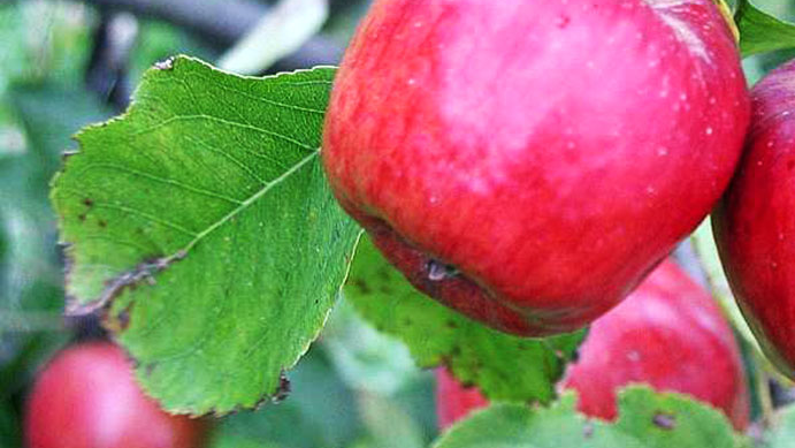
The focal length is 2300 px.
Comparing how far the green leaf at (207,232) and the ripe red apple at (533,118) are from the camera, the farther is the green leaf.
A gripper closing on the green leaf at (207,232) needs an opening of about 6 cm.
